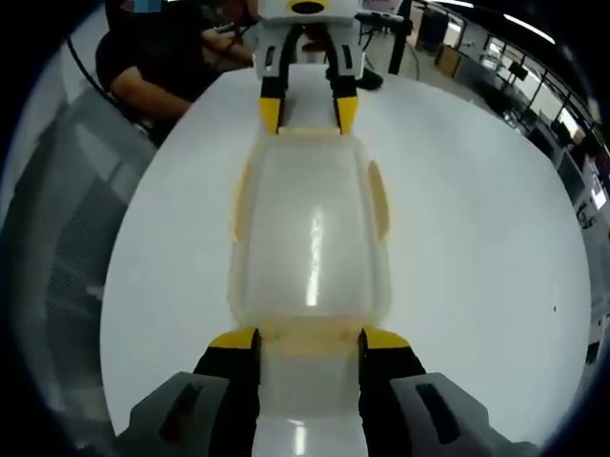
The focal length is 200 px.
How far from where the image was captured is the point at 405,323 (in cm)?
12.1

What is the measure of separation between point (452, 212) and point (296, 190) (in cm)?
15.1

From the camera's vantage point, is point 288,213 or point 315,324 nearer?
point 315,324

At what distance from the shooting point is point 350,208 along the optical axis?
0.519 ft

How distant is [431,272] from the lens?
13.6 centimetres

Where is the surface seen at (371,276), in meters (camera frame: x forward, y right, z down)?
(0.134, 0.044, 0.030)

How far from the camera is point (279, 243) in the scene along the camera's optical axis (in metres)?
0.146

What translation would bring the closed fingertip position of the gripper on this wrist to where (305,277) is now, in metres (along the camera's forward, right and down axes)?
(0.007, -0.013, -0.026)

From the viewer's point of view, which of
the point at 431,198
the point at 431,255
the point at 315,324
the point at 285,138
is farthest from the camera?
the point at 285,138

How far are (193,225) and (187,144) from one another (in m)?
0.128

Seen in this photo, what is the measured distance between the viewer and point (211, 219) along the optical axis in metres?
0.156

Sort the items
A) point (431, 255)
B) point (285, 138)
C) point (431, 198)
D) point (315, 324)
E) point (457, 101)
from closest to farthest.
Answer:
point (315, 324)
point (431, 255)
point (431, 198)
point (285, 138)
point (457, 101)

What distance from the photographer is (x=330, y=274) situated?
0.445ft

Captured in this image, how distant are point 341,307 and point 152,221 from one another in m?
0.189

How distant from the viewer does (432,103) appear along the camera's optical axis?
0.857 ft

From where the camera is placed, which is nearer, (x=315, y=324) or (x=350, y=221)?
(x=315, y=324)

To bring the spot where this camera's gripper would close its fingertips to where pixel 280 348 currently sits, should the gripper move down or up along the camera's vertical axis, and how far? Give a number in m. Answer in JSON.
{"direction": "down", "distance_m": 0.019}

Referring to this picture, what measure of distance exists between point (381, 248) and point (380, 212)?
1.18 inches

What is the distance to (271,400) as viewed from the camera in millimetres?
99

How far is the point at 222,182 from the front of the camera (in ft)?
0.567

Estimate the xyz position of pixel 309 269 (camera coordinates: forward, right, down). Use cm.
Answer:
(13.7, 0.1, 2.5)

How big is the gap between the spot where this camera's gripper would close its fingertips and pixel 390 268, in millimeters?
59

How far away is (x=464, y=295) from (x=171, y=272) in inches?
9.66

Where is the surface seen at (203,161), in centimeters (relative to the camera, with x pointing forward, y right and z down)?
(18.6, -11.2, -7.8)

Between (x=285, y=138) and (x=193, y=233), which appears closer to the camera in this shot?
(x=193, y=233)

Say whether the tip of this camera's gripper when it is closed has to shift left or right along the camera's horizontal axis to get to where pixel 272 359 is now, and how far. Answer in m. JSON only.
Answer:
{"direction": "left", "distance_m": 0.035}

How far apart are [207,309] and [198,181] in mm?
123
